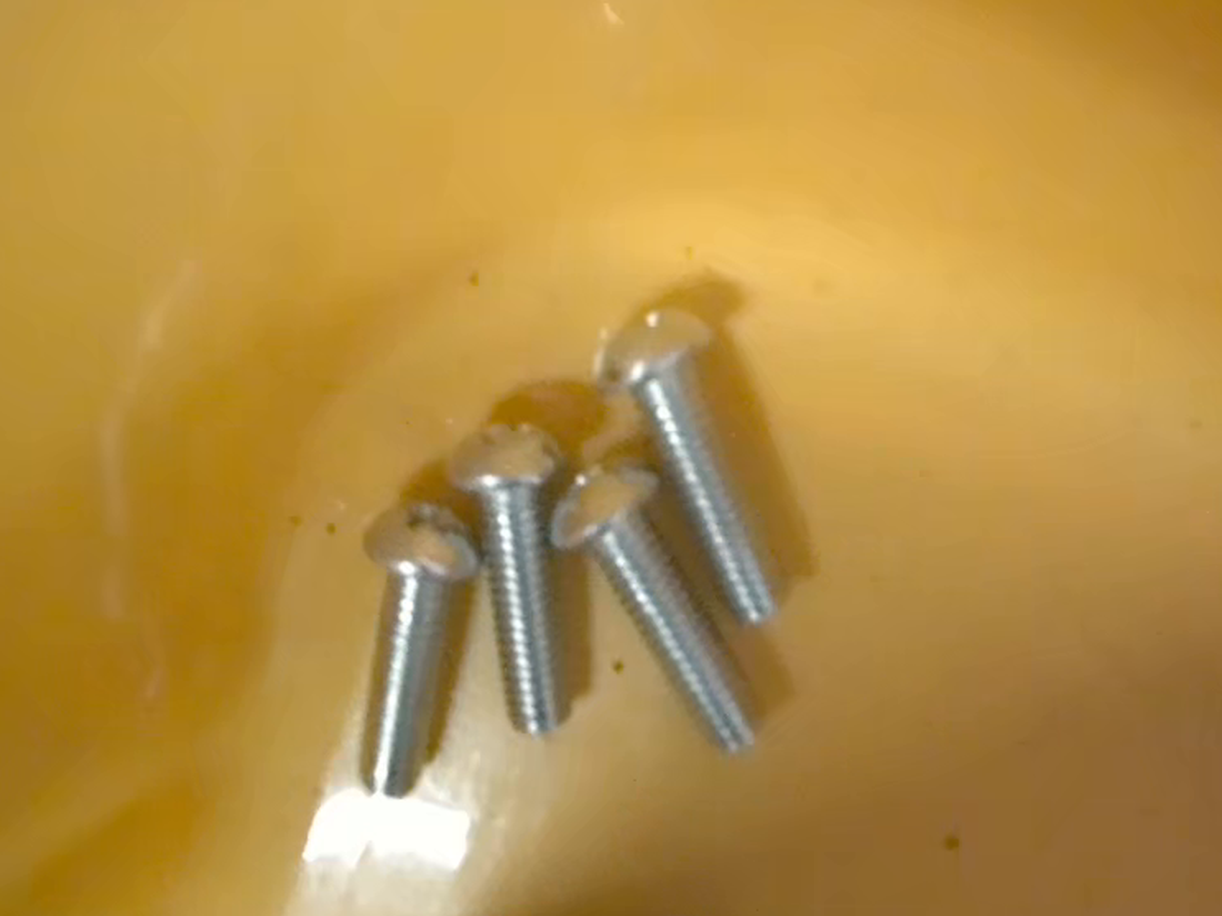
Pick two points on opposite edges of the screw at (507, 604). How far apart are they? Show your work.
Real size ~ 2.3 cm
Opposite edges: (505, 424), (509, 716)
Apparent size = sqrt((509 - 505)**2 + (716 - 424)**2) = 292 px
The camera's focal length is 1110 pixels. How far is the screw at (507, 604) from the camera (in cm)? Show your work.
Depth = focal length * real size / apparent size = 1110 * 2.3 / 292 = 8.7 cm
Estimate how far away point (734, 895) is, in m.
0.09
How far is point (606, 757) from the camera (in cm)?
9.5
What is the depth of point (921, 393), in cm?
8.7
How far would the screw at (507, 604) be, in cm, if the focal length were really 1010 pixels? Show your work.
Depth = focal length * real size / apparent size = 1010 * 2.3 / 292 = 8.0 cm
